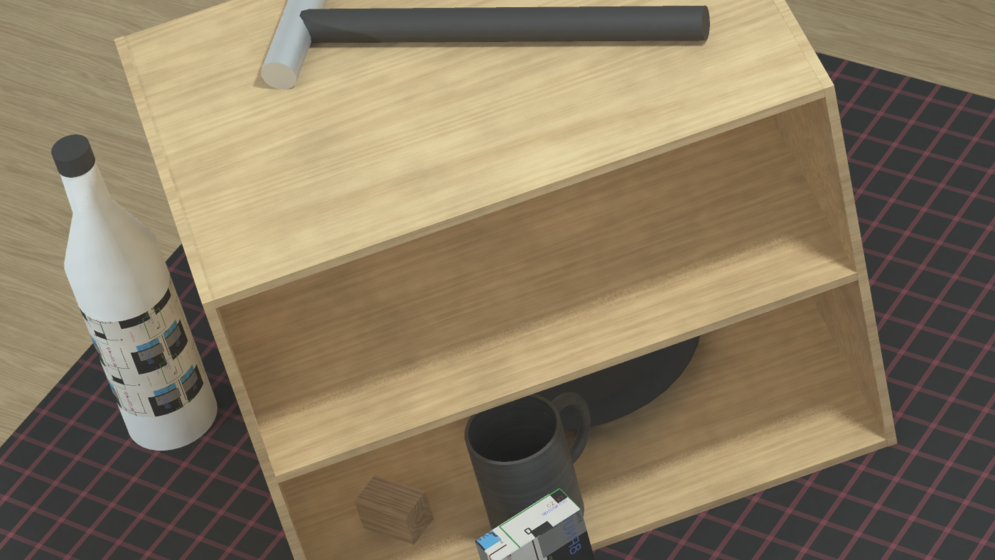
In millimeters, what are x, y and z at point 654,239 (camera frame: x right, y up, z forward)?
(118, 31, 2665)

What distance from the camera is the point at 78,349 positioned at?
4394mm

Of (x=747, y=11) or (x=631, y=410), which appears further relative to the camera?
(x=631, y=410)

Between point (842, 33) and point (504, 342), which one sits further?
point (842, 33)

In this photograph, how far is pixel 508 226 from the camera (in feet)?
8.882

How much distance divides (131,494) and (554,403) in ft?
1.244

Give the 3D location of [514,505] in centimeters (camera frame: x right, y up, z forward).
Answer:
(1.3, -17.0, 267.6)

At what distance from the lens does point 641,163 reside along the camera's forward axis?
272.8cm

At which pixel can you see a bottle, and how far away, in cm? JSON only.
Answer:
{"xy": [131, 310], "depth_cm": 277.1}

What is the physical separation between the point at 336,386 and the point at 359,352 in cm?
3.6

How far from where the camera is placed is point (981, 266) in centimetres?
284.4

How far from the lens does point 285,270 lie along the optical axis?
245.0 centimetres

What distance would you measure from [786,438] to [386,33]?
456mm

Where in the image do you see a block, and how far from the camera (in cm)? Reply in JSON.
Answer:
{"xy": [394, 509], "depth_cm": 272.7}

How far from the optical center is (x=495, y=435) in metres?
2.716

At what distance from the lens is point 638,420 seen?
2788 mm

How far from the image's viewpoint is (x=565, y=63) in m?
2.548

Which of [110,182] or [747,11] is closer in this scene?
[747,11]

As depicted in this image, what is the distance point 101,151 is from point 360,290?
6.625 feet
